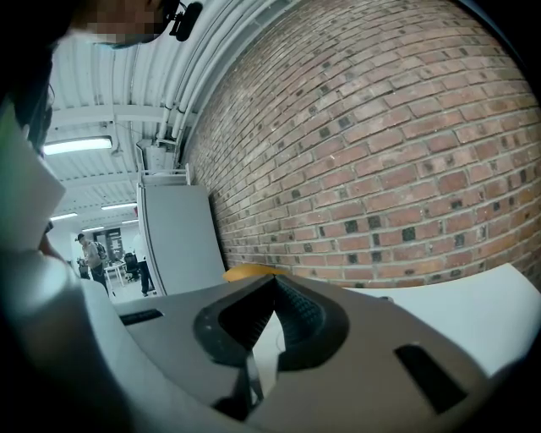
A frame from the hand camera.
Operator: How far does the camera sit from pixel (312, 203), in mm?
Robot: About 483 mm.
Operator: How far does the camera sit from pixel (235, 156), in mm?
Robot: About 792 mm.
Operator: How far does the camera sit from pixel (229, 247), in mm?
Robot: About 1017 mm.
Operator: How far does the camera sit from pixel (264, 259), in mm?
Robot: About 730 mm.
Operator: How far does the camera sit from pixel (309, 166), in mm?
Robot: About 467 mm.
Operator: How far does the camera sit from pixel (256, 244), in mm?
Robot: About 759 mm.
